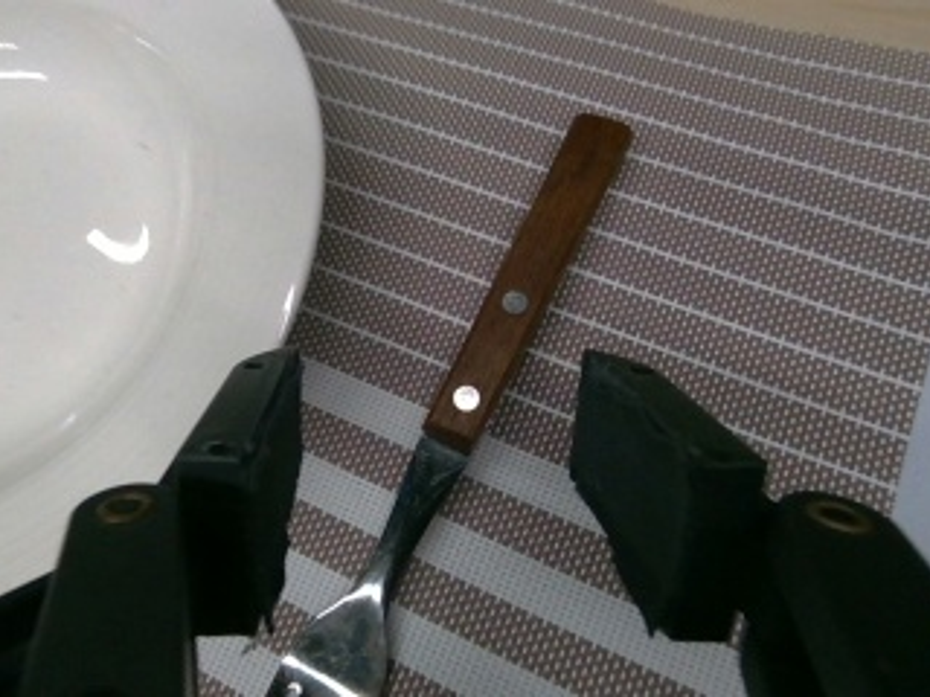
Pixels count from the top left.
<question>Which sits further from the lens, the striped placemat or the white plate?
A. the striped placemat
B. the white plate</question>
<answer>B</answer>
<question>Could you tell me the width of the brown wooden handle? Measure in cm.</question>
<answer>1.5 cm</answer>
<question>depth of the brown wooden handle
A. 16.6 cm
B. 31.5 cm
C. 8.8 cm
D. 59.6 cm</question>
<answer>A</answer>
